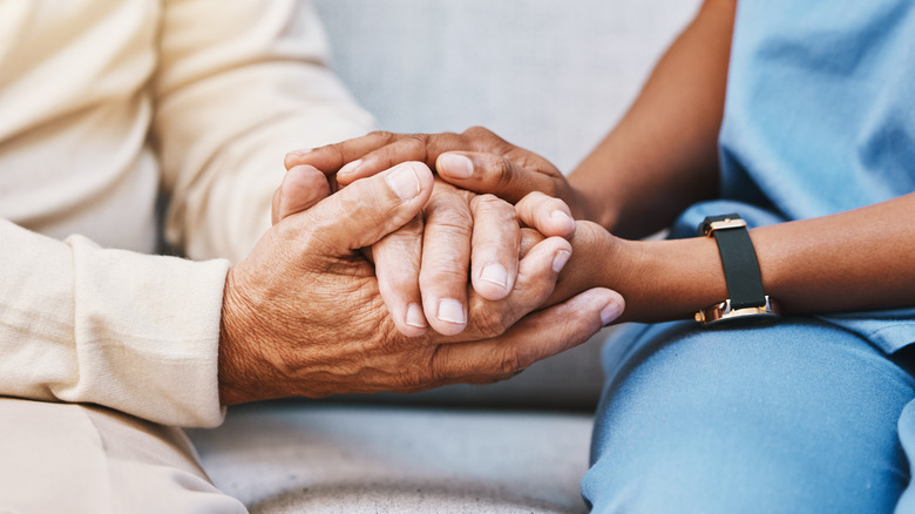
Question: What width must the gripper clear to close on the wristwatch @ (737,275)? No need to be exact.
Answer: That'd be about 4 cm.

